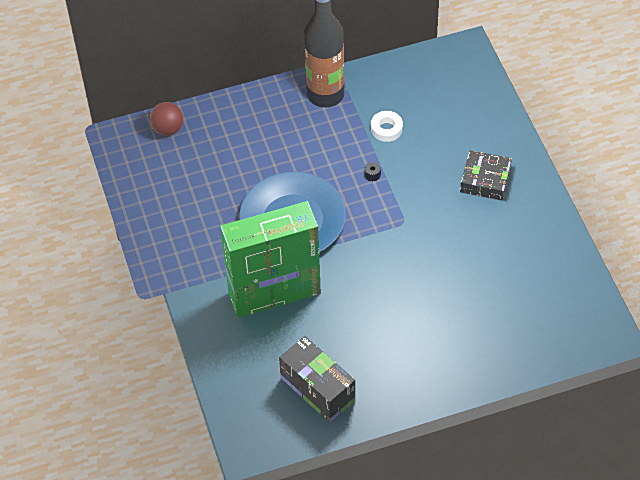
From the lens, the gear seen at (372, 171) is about 3.20 m away.
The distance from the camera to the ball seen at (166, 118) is 3.24 m.
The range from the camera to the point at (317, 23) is 3.15 m.
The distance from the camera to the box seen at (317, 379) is 2.88 m.
